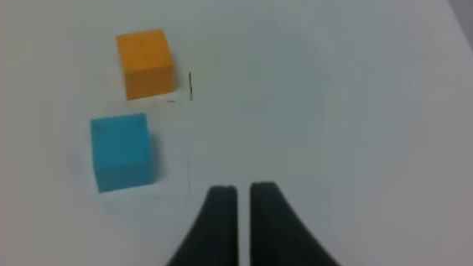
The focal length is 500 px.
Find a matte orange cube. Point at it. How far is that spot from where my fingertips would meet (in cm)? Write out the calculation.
Where the fingertips would meet: at (238, 213), depth ≈ 12.0 cm
Matte orange cube: at (146, 62), depth ≈ 40.6 cm
Forward = object depth − fingertip depth = 40.6 − 12.0 = 28.6 cm
Right of the fingertips ≈ -6.3 cm
Down from the fingertips ≈ -4.8 cm
Straight-line distance = √(forward² + right² + down²) = √(28.6² + (-6.3)² + (-4.8)²) = 29.7 cm
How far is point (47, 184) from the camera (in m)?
0.377
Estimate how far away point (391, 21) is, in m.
0.508
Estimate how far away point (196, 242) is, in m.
0.089
